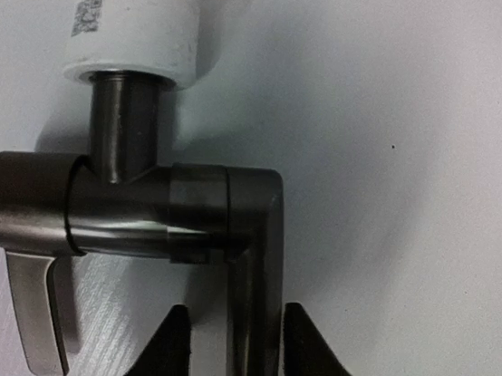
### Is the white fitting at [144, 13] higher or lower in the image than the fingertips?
higher

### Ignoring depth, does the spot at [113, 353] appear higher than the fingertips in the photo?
no

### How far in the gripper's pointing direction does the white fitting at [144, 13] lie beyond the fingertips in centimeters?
1.2

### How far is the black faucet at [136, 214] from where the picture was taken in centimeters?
6.7

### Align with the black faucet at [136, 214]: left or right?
left

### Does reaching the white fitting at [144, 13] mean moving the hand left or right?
left

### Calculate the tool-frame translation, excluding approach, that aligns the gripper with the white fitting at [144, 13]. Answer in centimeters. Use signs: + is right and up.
-2.4, 8.9

